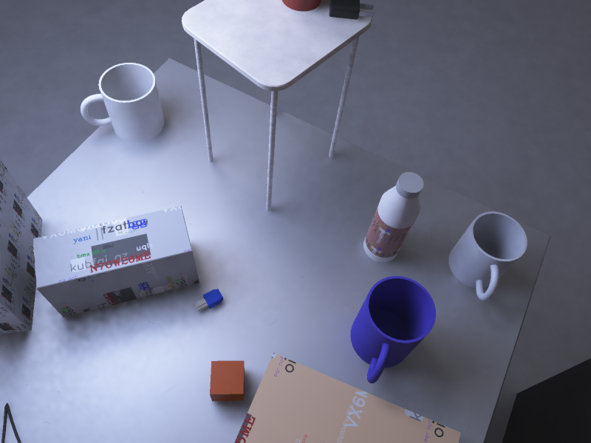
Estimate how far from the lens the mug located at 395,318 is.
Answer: The estimated depth of the mug located at 395,318 from the camera is 26.8 in.
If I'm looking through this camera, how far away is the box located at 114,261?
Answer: The box located at 114,261 lies at roughly 23.3 in from the camera.
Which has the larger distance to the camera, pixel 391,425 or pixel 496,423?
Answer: Looking at pixel 391,425 and pixel 496,423, the one further back is pixel 496,423.
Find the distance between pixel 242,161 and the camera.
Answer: The distance between the camera and pixel 242,161 comes out to 31.4 in.
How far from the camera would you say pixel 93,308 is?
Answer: The depth at pixel 93,308 is 25.8 in.
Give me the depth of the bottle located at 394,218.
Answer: In this image, the depth of the bottle located at 394,218 is roughly 24.7 in.
